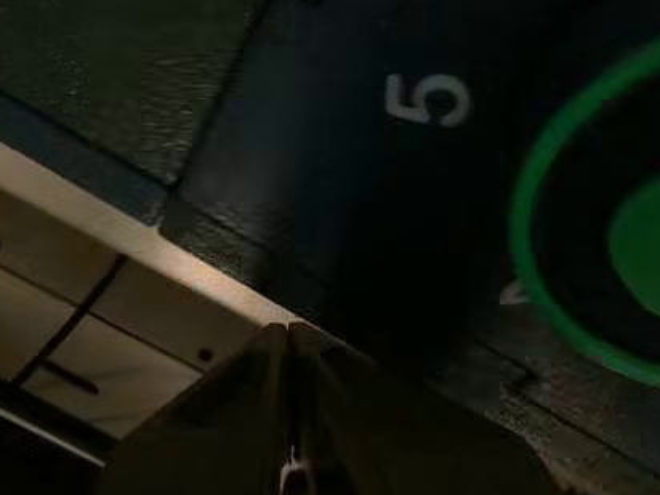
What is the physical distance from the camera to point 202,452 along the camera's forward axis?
8.1 centimetres

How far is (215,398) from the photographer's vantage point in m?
0.098

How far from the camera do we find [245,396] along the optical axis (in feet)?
0.327

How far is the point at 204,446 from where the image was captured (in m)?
0.083

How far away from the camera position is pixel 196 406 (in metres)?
0.095

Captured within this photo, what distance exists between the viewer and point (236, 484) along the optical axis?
0.246ft

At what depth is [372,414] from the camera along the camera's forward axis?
9.4cm

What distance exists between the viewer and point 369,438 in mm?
87
